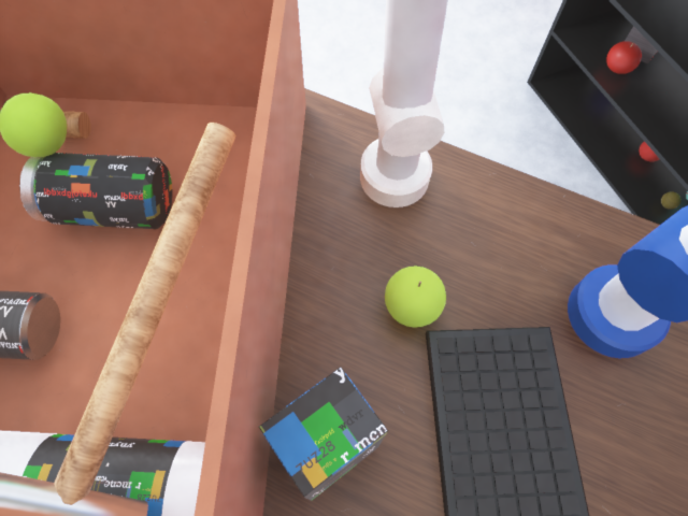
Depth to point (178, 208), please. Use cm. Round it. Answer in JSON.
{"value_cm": 42}
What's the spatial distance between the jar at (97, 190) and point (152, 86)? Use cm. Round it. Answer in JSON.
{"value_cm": 19}
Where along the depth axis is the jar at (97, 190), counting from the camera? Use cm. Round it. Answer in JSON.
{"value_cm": 56}
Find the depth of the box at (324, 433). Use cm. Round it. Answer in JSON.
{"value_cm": 41}
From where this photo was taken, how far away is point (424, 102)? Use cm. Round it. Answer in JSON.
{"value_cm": 50}
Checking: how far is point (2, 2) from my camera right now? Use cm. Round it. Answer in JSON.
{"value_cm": 57}
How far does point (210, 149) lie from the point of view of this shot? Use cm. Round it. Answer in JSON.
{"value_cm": 44}
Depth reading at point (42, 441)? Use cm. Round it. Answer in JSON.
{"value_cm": 45}
